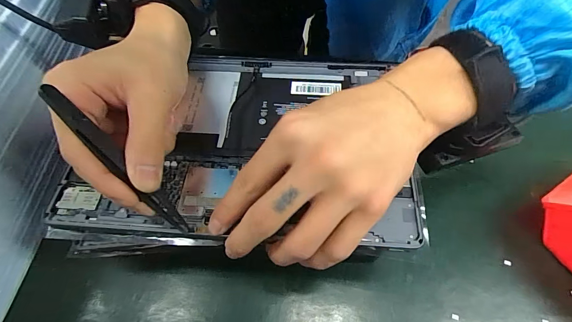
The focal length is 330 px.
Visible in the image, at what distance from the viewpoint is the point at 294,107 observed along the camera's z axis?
0.279 meters

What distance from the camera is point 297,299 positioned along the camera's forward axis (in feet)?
0.904

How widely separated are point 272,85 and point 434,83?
5.45 inches

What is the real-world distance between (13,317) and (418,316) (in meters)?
0.333

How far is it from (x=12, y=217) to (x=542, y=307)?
0.445 meters

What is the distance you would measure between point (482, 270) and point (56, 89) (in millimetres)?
349

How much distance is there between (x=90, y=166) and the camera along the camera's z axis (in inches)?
7.37

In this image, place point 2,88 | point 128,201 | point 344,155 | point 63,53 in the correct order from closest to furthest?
point 344,155, point 128,201, point 2,88, point 63,53

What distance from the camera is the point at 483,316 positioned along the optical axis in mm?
274

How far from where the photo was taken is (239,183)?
0.203m

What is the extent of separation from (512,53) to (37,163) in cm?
37.2

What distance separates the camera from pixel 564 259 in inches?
11.36

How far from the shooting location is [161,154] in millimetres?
201

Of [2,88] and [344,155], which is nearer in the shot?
[344,155]

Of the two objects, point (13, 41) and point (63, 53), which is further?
point (63, 53)

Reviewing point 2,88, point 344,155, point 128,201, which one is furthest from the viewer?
point 2,88

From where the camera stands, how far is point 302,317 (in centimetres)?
26.8

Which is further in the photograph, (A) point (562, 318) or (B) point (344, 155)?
(A) point (562, 318)

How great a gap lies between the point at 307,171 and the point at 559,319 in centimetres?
26.8

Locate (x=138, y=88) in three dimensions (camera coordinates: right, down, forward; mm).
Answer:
(-89, -44, 199)

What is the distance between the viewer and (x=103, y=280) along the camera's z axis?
0.926 ft

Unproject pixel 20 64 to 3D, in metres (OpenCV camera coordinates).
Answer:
(-0.218, -0.079, 0.271)

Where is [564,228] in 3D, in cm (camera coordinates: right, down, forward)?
(23.1, 5.6, 27.4)
